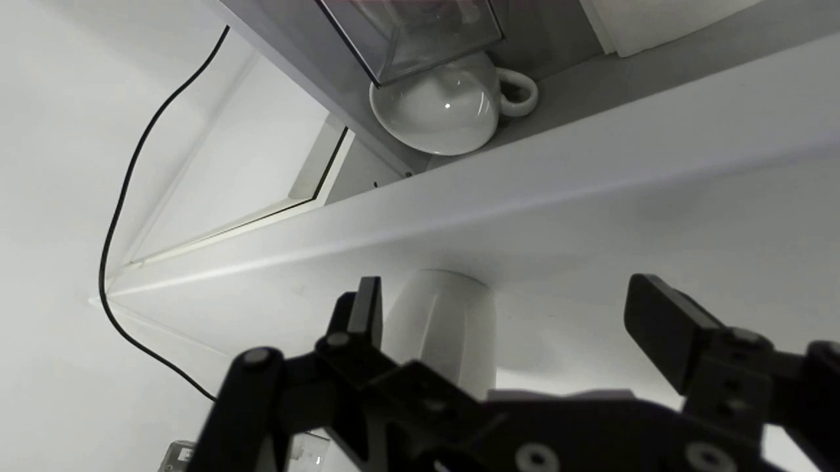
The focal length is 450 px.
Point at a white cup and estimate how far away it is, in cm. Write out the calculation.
Position in the image: (440, 108)
Opposite edges: (385, 128), (535, 84)
Size in the image = sqrt((535 - 385)**2 + (128 - 84)**2) = 156 px
Actual size ~ 11.9 cm
Distance = focal length * actual size / size in the image = 450 * 11.9 / 156 = 34.3 cm
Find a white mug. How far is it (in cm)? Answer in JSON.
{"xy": [446, 321], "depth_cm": 18.1}
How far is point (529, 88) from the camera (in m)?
0.322
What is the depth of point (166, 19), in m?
0.837
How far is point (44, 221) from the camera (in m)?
0.710
